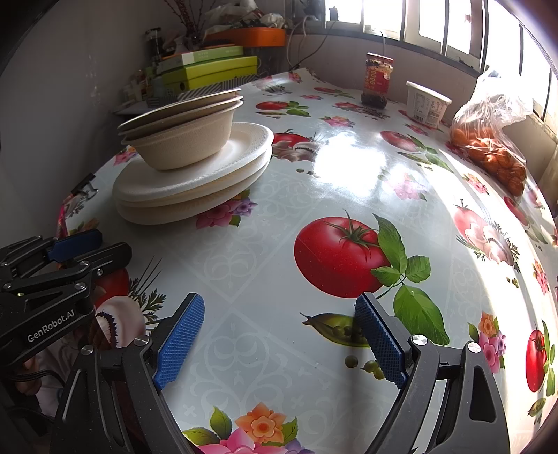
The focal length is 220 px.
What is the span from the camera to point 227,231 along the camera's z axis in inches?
6.18

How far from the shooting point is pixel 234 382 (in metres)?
0.091

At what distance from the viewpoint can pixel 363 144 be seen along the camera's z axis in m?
0.253

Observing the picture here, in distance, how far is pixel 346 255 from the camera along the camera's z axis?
142 mm

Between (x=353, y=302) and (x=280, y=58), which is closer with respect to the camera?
(x=353, y=302)

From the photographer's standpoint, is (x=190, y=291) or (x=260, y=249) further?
(x=260, y=249)

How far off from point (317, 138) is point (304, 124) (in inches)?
2.13

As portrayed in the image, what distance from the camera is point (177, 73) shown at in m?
0.407

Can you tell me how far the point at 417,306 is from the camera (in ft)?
0.373

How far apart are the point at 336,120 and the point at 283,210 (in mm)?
240

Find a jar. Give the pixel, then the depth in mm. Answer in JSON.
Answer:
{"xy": [377, 84], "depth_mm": 357}

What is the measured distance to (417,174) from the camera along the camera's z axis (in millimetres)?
212

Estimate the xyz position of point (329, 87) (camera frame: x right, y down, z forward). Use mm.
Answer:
(155, -460, 531)

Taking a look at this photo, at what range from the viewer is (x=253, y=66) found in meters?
0.538

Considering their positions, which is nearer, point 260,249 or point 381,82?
point 260,249

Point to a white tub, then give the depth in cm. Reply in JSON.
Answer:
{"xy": [427, 105], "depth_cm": 31.9}

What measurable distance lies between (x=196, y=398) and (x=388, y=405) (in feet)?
0.335

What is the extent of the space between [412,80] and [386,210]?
0.631 m

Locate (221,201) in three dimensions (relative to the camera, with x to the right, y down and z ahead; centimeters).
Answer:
(-4.4, -2.7, 16.0)
